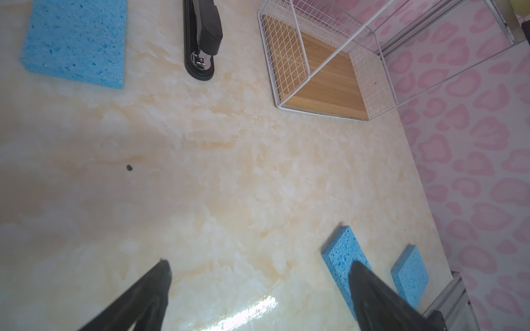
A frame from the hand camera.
### Quick one: lateral offset from the jaws to the light-blue sponge at (74, 43) in mm? No need to be exact.
187 mm to the left, approximately.

### Along the direction of approach, how far does the light-blue sponge at (74, 43) lie ahead of the tips in mm? No need to be exact.
Approximately 165 mm.

### For alignment with the light-blue sponge at (74, 43), how much vertical motion in the tool frame does the gripper need in mm? No need to be exact.
108 mm up in the wrist view.

